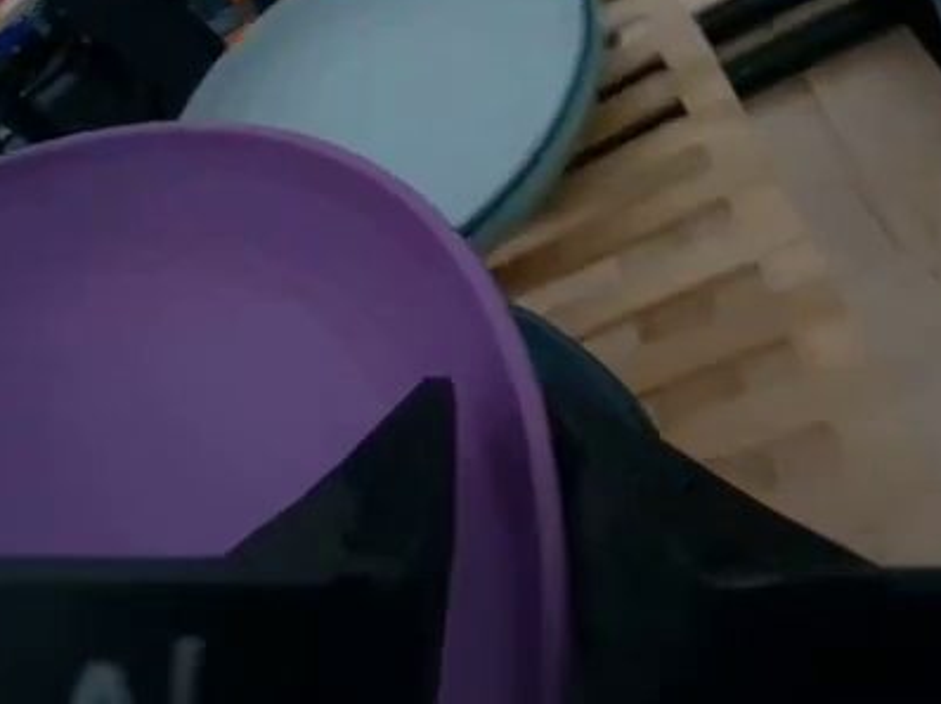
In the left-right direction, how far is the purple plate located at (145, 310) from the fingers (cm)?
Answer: 7.3 cm left
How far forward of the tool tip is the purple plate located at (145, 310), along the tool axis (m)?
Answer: 0.056 m
